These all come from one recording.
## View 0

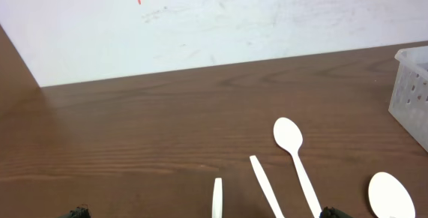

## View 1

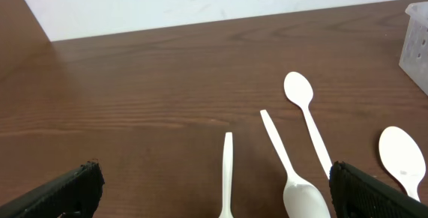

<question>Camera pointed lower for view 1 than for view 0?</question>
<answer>yes</answer>
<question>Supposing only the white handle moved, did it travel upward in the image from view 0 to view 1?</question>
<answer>yes</answer>
